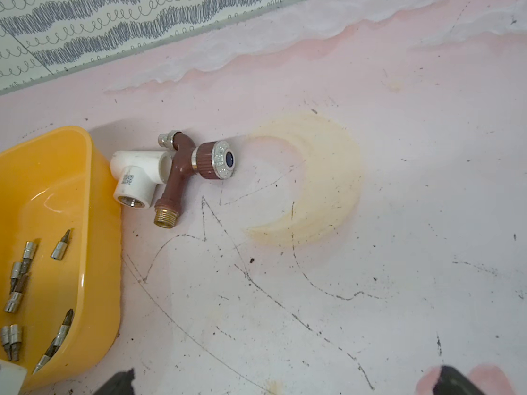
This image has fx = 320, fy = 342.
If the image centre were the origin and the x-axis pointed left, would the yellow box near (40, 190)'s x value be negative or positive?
positive
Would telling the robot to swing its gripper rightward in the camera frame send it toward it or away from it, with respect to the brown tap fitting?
away from it
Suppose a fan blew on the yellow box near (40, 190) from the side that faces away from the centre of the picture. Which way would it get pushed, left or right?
right
